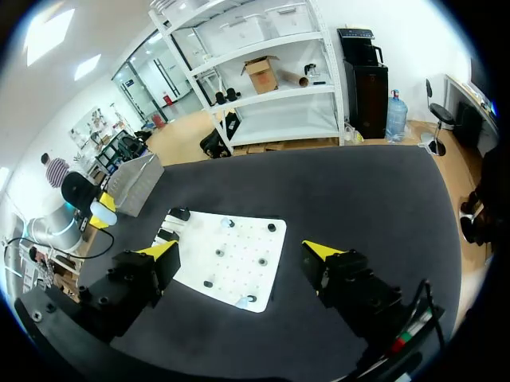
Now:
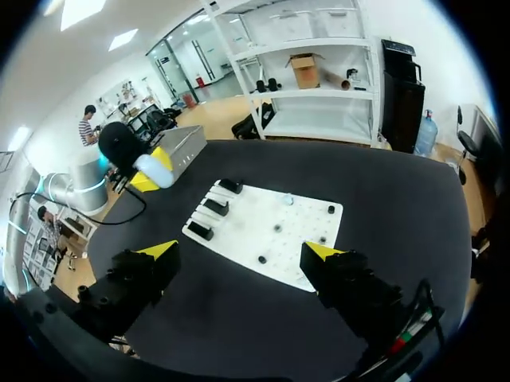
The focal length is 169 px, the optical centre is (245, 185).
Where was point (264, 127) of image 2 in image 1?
[230, 138]
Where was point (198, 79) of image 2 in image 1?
[165, 98]
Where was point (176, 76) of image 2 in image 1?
[143, 97]
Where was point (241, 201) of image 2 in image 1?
[189, 228]
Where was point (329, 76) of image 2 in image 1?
[287, 76]
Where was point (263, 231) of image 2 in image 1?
[208, 255]
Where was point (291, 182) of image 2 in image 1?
[234, 202]
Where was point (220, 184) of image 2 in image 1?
[171, 213]
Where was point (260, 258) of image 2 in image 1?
[205, 282]
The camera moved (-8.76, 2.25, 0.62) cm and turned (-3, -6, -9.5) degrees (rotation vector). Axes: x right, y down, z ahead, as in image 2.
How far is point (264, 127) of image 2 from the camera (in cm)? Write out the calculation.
Match in image 1: (230, 138)
Lens distortion: small
With the camera's turn undone = (230, 138) rotated by (3, 6, 9.5) degrees = (256, 128)
Disparity in x = 256 - 264 = -8 px, too small to triangulate
Estimated depth: about 176.0 cm
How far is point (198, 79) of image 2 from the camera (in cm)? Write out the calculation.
Match in image 1: (165, 98)
Lens distortion: too large to triangulate
Estimated depth: about 366.8 cm
